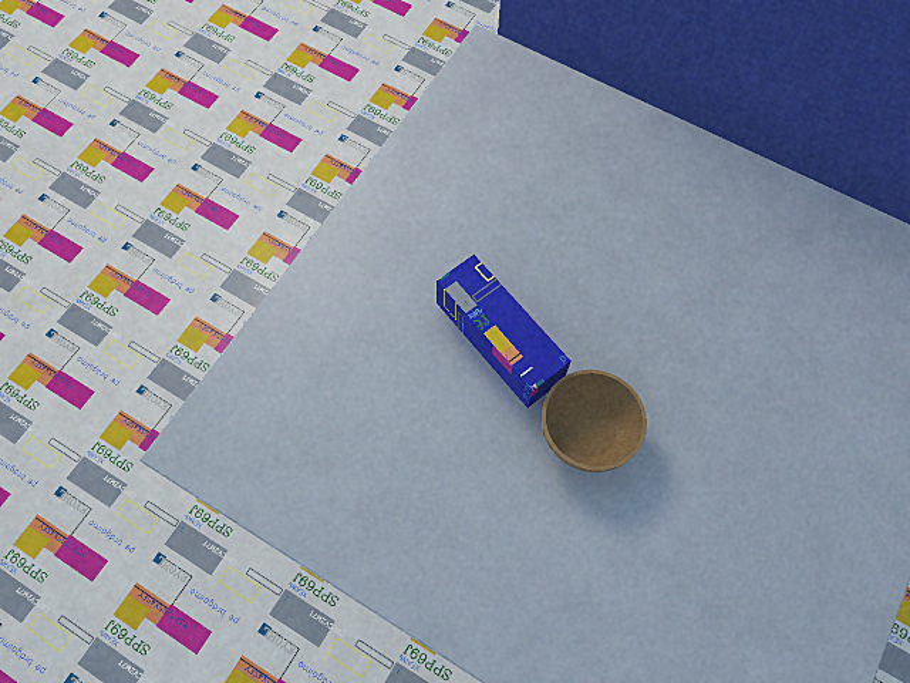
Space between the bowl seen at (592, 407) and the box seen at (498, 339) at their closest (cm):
0.6
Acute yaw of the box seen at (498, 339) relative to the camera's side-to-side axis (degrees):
52
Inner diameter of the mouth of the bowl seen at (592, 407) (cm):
10.6
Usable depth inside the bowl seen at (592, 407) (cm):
4.3
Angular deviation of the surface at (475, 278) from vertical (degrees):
90
